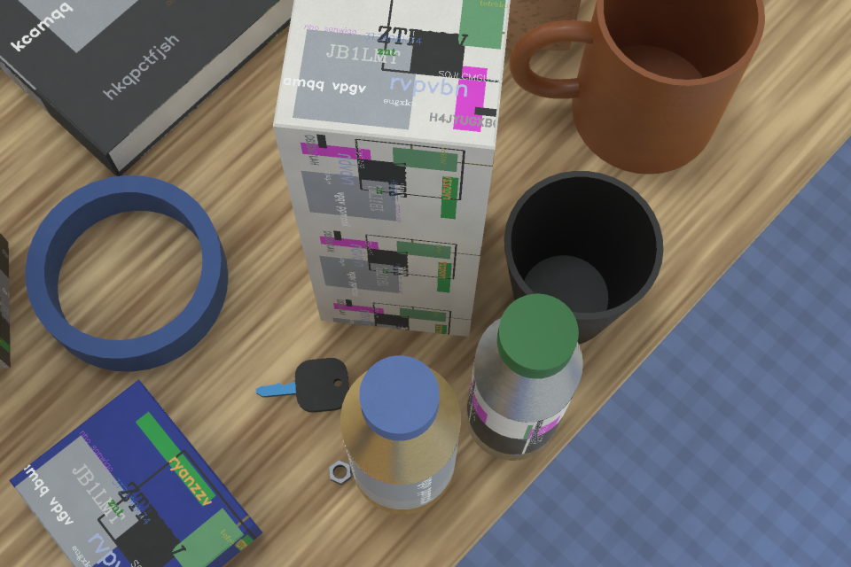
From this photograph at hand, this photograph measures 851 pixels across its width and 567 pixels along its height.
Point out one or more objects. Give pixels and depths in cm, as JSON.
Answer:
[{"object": "bottle", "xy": [524, 377], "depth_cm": 47.7}]

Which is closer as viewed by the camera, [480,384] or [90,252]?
[480,384]

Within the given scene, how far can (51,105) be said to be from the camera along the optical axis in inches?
24.37

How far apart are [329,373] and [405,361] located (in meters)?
0.141

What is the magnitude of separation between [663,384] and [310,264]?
2.841 feet

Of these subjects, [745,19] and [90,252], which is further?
[90,252]

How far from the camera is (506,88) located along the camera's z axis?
0.655 metres

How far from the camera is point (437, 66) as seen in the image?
0.415 metres

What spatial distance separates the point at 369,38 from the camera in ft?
1.371

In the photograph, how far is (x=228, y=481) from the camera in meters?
0.586

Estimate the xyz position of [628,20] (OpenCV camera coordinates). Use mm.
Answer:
(104, -134, 632)

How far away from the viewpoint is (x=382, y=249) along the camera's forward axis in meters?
0.506

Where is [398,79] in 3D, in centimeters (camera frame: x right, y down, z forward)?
(-0.9, -6.8, 41.3)

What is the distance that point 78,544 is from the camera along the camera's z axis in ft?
1.799

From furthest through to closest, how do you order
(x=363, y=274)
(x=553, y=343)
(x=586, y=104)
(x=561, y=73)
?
(x=561, y=73)
(x=586, y=104)
(x=363, y=274)
(x=553, y=343)

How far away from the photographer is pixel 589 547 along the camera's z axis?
4.192ft

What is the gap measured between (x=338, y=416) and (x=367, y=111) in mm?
224

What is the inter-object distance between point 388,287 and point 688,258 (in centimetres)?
16.7
